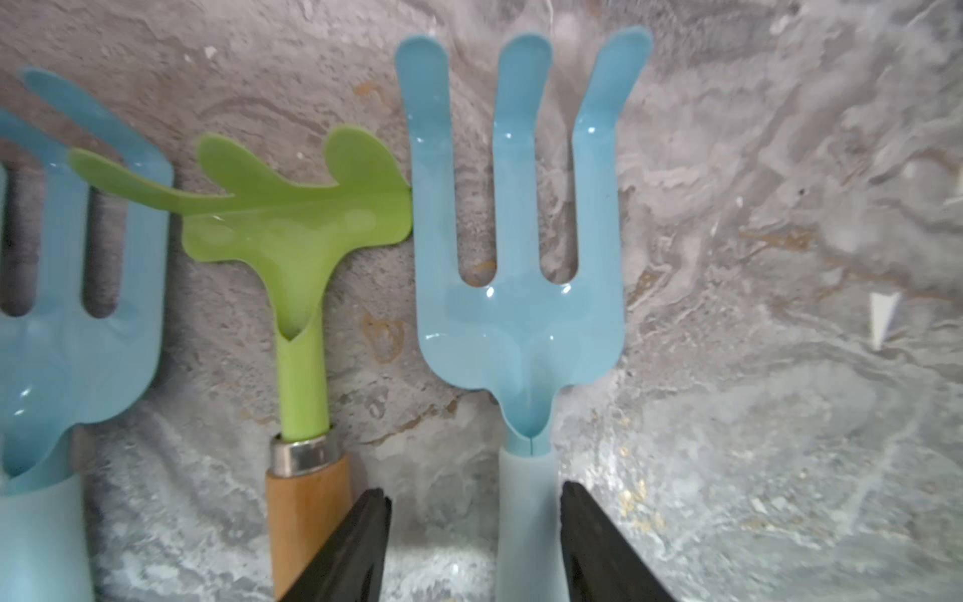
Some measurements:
Which direction, left or right, aligns the end effector with the white handle at pixel (529,573)? The white handle at pixel (529,573)? right.
Seen from my wrist camera, is the white handle at pixel (529,573) above or below my line, and how far (cm)? Looks like 1.9 centimeters down.
